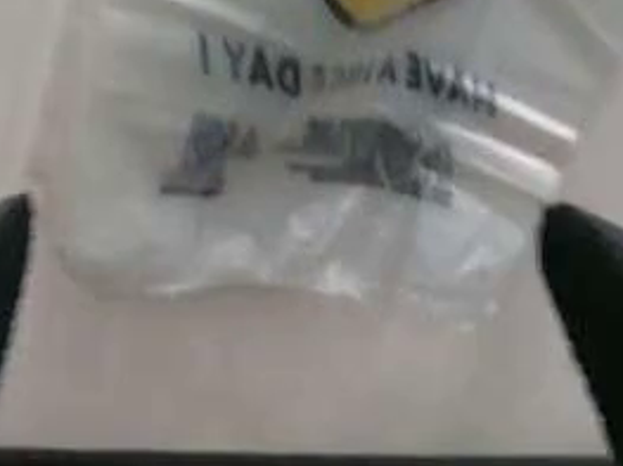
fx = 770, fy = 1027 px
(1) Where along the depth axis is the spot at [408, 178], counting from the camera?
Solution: 492 millimeters
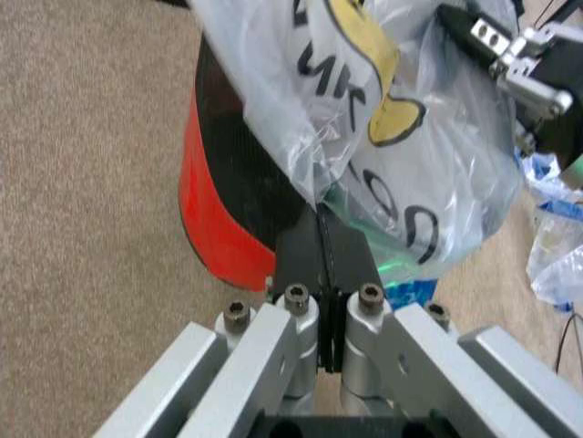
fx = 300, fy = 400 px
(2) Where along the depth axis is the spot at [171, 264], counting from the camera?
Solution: 410 millimeters
